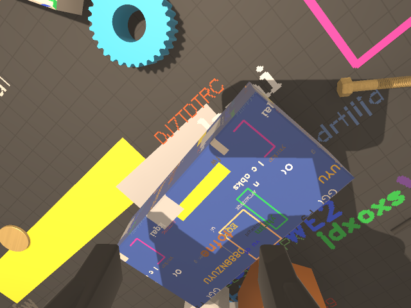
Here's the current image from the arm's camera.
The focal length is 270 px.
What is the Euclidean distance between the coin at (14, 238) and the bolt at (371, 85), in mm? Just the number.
230
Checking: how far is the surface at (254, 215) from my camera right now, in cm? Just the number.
12.6
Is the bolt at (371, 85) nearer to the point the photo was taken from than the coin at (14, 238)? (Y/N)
Y.
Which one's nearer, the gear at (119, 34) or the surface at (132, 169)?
gear at (119, 34)
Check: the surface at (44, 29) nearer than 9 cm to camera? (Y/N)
N.
